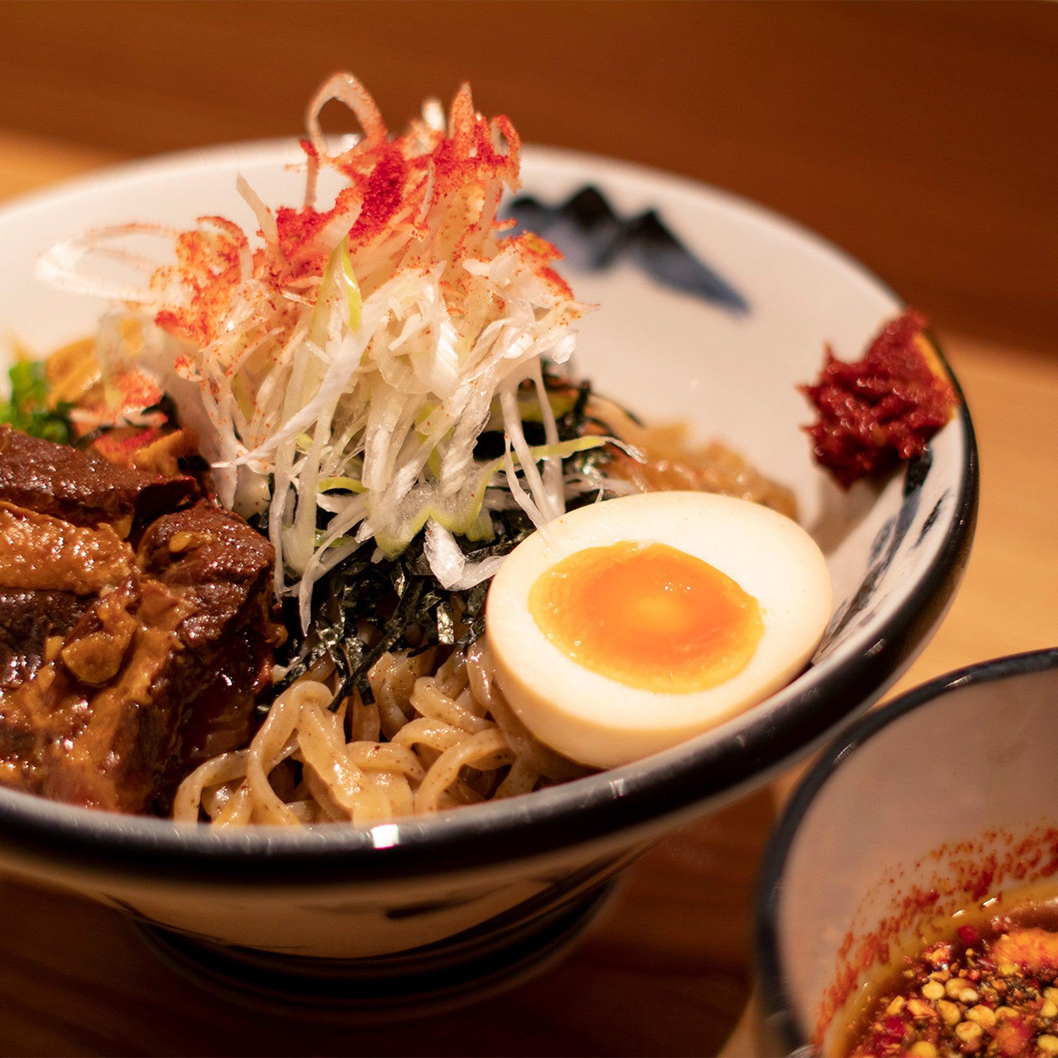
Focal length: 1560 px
Q1. What's farther from the viewpoint: the halved soft-boiled egg @ (654, 619) or the spot at pixel (87, 213)?
A1. spot at pixel (87, 213)

Q2. Guess how far the egg yolk @ (647, 617) is from the lens. [centimeters] Digits only.
A2. 24.4

Q3. How distant is the egg yolk @ (647, 617) from the halved soft-boiled egg @ (654, 619)? [centimeters] Digits only.
A3. 0.1

Q4. In this picture, how far from the camera is the bowl foot @ (381, 974)? [centimeters] Digits only.
A4. 24.7

Q5. Checking: how far is the spot at pixel (145, 568) from the bowl foot @ (381, 974)? [centimeters] Digits only.
A5. 7.6

Q6. 19 cm: is the spot at pixel (685, 531) farther than that from the camera?
A6. yep

Q7. Distance, the spot at pixel (87, 213) to the spot at pixel (963, 721)? [centimeters] Digits only.
A7. 22.6

